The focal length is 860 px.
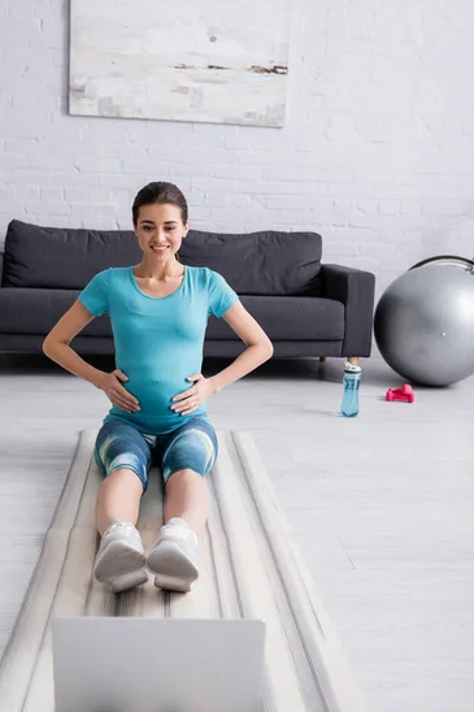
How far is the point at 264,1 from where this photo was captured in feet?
15.5

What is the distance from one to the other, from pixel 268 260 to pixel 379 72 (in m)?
1.31

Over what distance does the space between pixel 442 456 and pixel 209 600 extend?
1499 mm

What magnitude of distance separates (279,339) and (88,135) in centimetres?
164

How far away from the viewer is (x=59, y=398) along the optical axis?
143 inches

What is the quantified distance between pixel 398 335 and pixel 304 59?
1.78 metres

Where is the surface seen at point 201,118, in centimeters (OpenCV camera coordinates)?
(-19, -131, 478)

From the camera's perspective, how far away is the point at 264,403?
3.72m

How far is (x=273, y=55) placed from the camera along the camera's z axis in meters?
4.77

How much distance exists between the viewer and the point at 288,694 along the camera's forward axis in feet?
4.72

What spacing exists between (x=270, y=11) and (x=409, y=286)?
1799 mm

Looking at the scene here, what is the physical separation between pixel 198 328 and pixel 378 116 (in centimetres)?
300

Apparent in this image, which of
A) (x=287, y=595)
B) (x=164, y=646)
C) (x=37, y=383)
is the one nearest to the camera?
(x=164, y=646)

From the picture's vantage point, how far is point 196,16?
4.67 m

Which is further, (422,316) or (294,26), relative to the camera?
(294,26)

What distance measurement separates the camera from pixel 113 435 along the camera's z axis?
90.3 inches

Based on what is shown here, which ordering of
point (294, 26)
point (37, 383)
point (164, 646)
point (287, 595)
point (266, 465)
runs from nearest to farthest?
point (164, 646), point (287, 595), point (266, 465), point (37, 383), point (294, 26)

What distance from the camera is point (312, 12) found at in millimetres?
4785

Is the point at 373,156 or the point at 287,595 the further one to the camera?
the point at 373,156

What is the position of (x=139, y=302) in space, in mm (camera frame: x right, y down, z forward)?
(-266, -147, 2354)

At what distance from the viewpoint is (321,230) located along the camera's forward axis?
16.4 ft

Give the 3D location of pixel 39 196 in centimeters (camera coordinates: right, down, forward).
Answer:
(-110, -88, 478)

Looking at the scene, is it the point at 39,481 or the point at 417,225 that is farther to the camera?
the point at 417,225
